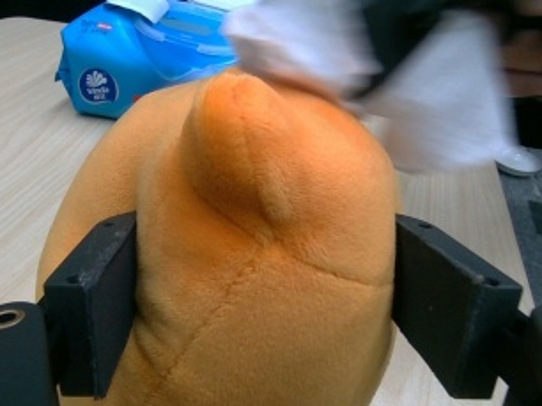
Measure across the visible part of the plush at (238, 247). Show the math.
Physical span ≈ 8.4 cm
Edge pixels: (45, 247), (394, 247)
Span in the image = 394 - 45 = 349 px
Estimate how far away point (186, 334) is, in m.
0.076
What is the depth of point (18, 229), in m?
0.229
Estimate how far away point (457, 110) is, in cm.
11.1
